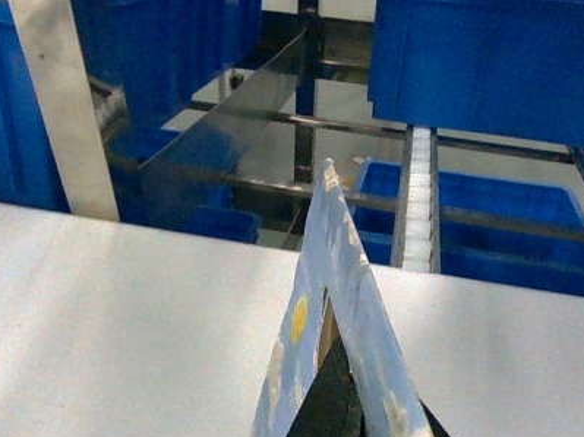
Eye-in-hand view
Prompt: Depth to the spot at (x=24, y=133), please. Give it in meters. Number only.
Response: 0.466

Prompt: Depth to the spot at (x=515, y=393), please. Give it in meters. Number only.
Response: 0.302

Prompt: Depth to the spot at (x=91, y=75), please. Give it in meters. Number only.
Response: 0.342

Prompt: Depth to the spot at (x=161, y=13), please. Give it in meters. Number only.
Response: 0.641

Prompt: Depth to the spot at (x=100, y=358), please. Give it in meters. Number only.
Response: 0.320

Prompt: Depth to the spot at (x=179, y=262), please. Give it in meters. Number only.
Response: 0.376

